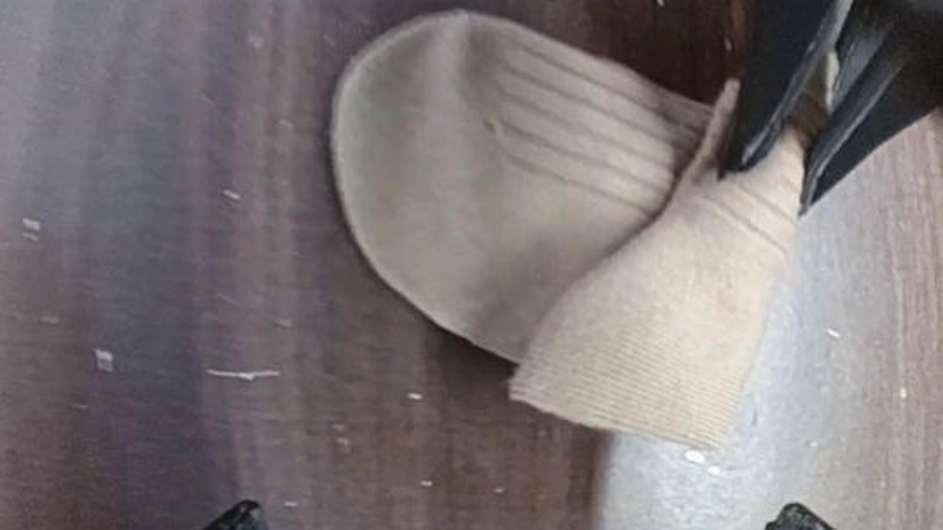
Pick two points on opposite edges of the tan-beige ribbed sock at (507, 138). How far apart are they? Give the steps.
Physical size ~ 7.6 cm
Opposite edges: (426, 313), (553, 41)
Size in pixels = sqrt((553 - 426)**2 + (313 - 41)**2) = 300 px
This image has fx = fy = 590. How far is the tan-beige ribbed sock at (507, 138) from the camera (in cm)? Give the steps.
Distance = focal length * physical size / size in pixels = 590 * 7.6 / 300 = 14.9 cm
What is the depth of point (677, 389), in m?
0.11
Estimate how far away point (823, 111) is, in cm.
10.8
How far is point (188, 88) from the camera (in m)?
0.14
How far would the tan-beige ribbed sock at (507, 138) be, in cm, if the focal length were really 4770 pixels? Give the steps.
Distance = focal length * physical size / size in pixels = 4770 * 7.6 / 300 = 120.8 cm
